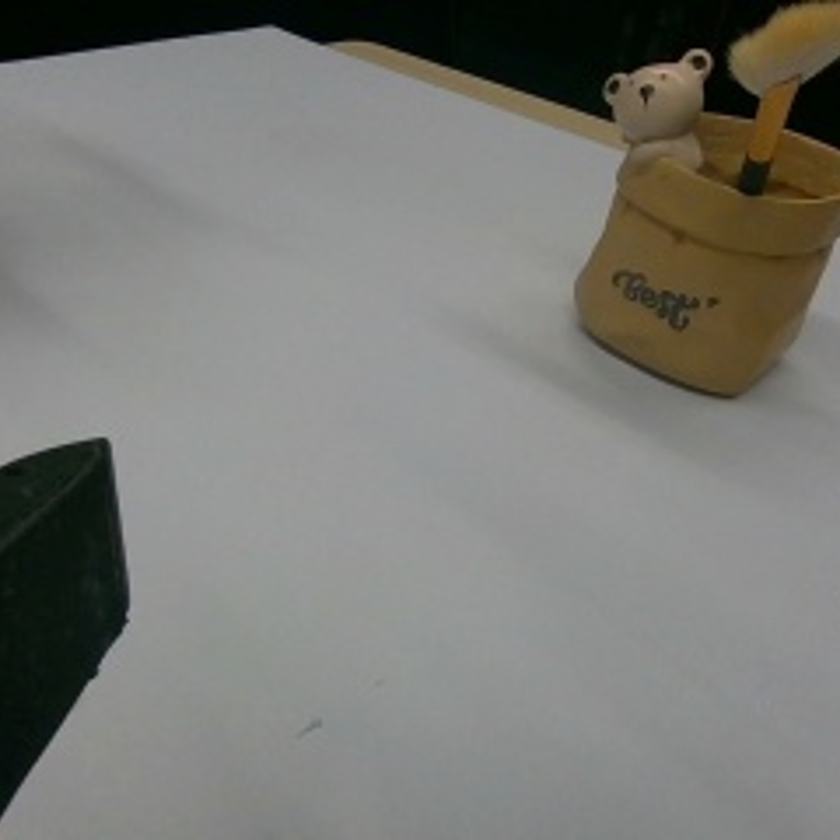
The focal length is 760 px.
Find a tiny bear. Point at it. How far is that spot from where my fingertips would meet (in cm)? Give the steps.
Where the fingertips would meet: pixel (486, 463), depth ≈ 11.2 cm
Tiny bear: pixel (656, 96), depth ≈ 23.7 cm
Forward = object depth - fingertip depth = 23.7 - 11.2 = 12.5 cm
Right of the fingertips ≈ 6.3 cm
Down from the fingertips ≈ -10.7 cm
Straight-line distance = sqrt(forward^2 + right^2 + down^2) = sqrt(12.5^2 + 6.3^2 + (-10.7)^2) = 17.6 cm
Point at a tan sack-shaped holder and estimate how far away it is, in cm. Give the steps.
Pixel: (698, 281)
Edges: (615, 201), (812, 291)
Apparent size = sqrt((812 - 615)^2 + (291 - 201)^2) = 217 px
Real size ≈ 7.2 cm
Distance = focal length * real size / apparent size = 760 * 7.2 / 217 = 25.2 cm
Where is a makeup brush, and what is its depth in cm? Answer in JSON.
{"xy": [796, 43], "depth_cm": 16.7}
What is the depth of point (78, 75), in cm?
52.1
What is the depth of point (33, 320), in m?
0.289
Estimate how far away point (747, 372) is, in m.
0.267
